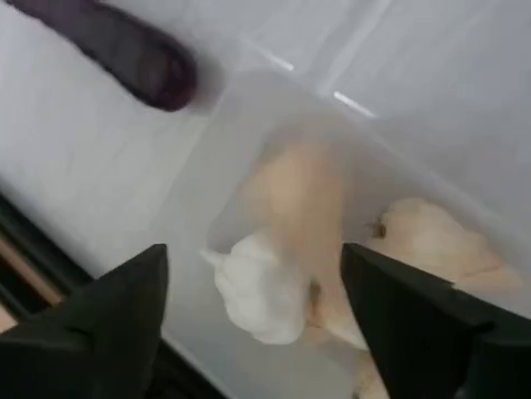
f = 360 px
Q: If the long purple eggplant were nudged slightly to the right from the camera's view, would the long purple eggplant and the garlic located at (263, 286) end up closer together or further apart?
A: Closer together.
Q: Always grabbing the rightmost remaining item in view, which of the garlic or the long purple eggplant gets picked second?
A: The long purple eggplant.
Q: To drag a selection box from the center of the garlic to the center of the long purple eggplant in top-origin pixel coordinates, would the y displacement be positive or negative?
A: Negative.
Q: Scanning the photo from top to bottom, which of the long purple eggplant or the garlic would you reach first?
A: The long purple eggplant.
